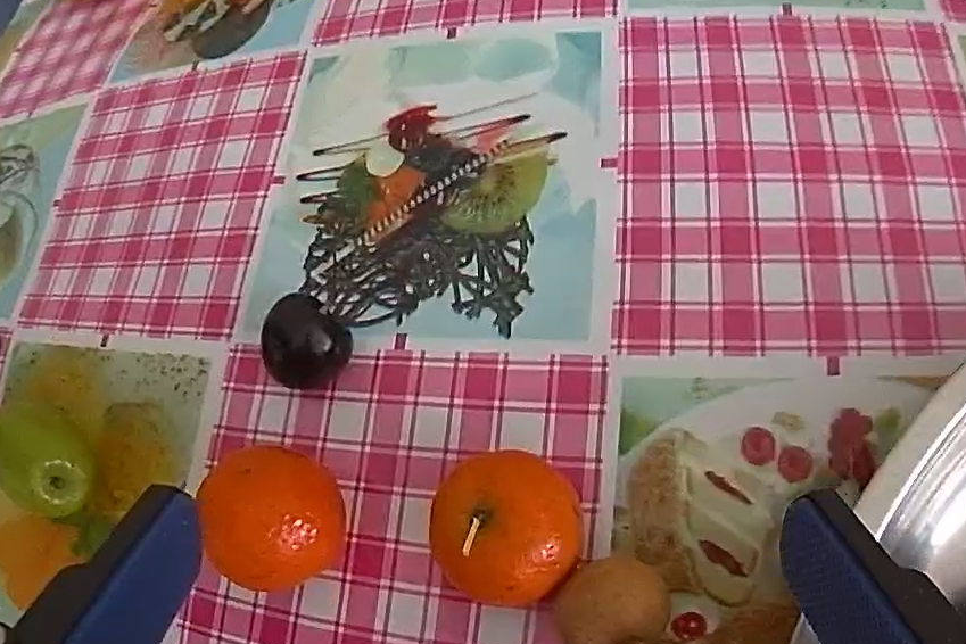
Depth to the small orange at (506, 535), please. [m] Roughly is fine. 0.15
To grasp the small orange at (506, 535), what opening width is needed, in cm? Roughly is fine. 4
